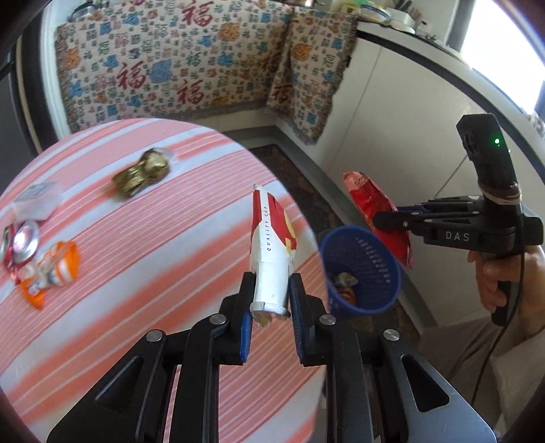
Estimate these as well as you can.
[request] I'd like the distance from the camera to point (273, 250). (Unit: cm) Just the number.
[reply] 10.1
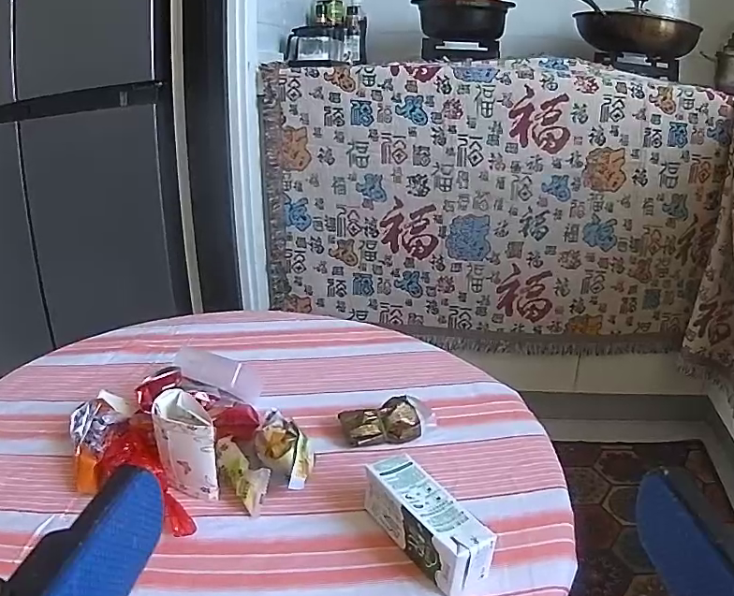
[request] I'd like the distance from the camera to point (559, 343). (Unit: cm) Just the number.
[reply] 119.5
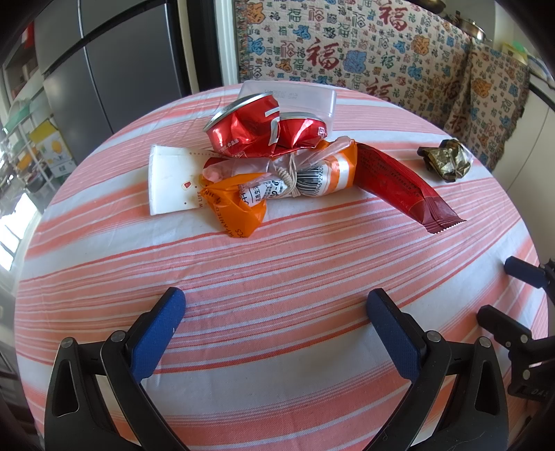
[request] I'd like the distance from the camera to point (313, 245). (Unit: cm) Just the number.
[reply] 12.7
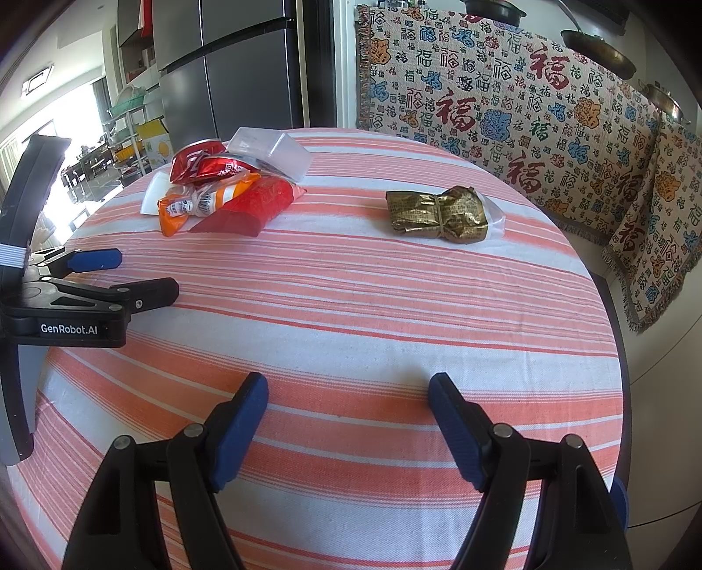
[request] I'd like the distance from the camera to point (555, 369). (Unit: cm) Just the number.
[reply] 11.8
